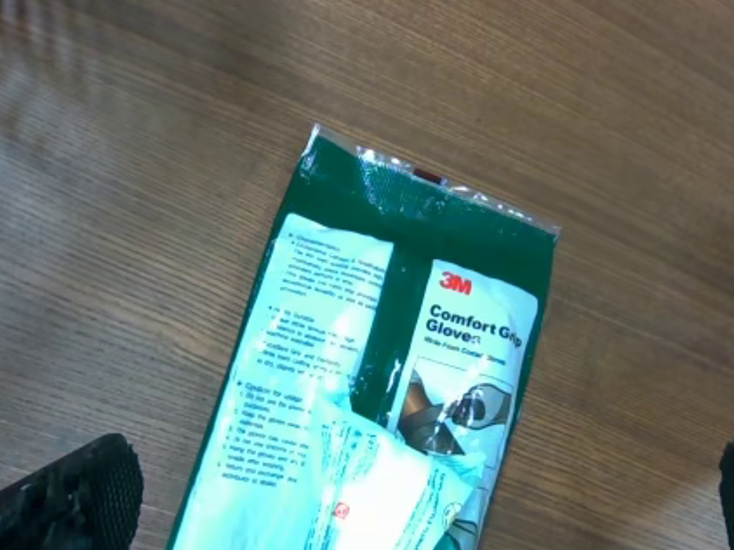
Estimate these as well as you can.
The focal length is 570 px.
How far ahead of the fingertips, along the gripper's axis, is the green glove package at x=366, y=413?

4.7 in.

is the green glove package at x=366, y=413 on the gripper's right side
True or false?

False.

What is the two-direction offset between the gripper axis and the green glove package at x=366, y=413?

1.2 in to the left; 3.6 in down.

